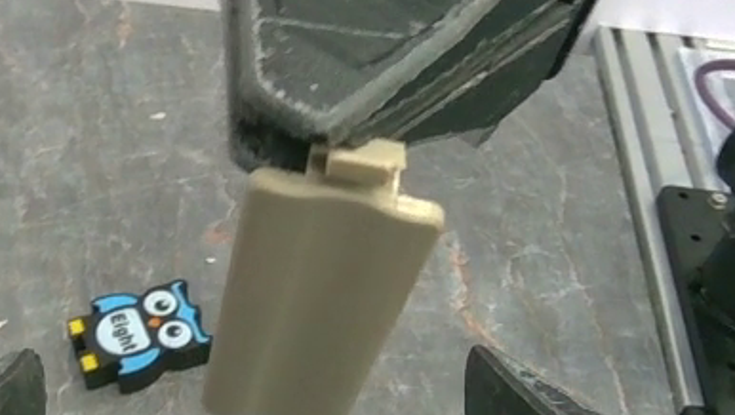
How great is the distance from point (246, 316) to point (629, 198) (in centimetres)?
51.1

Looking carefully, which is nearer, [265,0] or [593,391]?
[265,0]

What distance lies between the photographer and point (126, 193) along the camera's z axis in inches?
20.37

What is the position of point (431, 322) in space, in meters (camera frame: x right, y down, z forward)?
(0.035, 0.066, 0.476)

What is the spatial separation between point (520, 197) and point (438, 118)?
1.485ft

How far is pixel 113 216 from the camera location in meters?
0.500

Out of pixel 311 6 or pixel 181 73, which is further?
pixel 181 73

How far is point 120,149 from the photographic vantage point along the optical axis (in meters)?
0.547

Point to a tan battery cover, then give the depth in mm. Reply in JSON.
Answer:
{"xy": [318, 301], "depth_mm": 106}

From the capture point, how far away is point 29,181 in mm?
512

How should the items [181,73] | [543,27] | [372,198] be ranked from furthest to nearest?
[181,73] > [543,27] > [372,198]

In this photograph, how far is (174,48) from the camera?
0.640 metres

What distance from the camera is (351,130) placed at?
3.76 inches

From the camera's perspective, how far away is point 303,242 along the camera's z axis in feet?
0.325

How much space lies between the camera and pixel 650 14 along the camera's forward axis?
28.82 inches

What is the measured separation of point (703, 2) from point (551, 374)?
40.4cm

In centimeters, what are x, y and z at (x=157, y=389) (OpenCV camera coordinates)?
(-11.0, 9.5, 41.6)

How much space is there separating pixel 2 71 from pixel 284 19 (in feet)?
1.833
